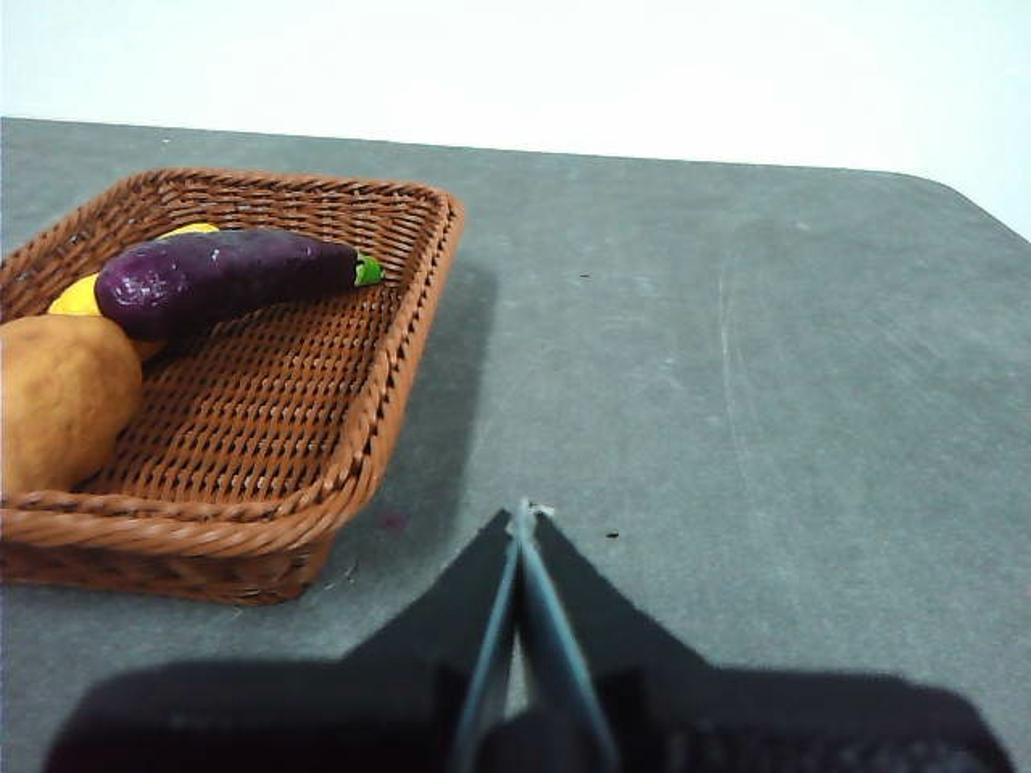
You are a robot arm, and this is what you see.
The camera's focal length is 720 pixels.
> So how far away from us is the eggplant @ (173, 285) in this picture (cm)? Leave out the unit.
28.3
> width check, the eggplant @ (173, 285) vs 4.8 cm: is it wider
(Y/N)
N.
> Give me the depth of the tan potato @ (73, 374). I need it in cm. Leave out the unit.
24.2
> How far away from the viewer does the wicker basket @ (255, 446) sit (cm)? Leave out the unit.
28.9
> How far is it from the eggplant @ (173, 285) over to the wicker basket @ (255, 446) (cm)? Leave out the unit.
7.0
